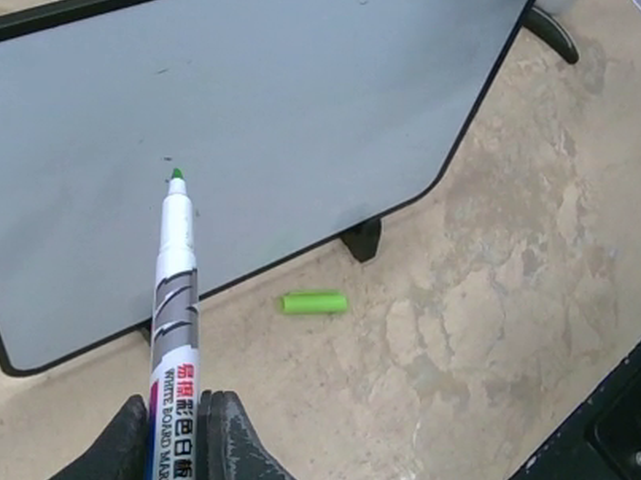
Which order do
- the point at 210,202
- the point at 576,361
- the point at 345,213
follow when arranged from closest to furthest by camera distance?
the point at 210,202
the point at 345,213
the point at 576,361

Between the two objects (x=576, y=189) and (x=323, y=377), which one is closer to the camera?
(x=323, y=377)

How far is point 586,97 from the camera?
1.965ft

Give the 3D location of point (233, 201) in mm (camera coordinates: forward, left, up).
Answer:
(334, 44, 19)

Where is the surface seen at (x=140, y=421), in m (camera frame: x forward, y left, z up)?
(0.112, 0.031, -0.031)

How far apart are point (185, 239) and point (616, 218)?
0.478 m

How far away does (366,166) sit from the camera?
0.391m

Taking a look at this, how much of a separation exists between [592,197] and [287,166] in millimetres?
317

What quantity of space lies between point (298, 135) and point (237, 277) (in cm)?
10.8

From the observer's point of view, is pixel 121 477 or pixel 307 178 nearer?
pixel 121 477

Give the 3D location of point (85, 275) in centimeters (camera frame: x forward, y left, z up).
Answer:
(30.3, 10.9, -1.6)

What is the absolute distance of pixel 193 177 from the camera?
299 mm

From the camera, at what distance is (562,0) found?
0.600m

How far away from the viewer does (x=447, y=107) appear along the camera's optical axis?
1.311ft

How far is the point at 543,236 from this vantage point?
531 millimetres

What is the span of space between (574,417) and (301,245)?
0.227 m

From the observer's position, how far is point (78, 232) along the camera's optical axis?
0.279 m

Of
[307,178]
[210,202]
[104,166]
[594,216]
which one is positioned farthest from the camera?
[594,216]

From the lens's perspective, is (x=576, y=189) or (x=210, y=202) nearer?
(x=210, y=202)

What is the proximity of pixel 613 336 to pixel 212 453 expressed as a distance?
18.91 inches

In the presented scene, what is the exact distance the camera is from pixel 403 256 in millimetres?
478

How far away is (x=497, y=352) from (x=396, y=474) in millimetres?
115

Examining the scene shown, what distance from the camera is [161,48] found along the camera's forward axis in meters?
0.233
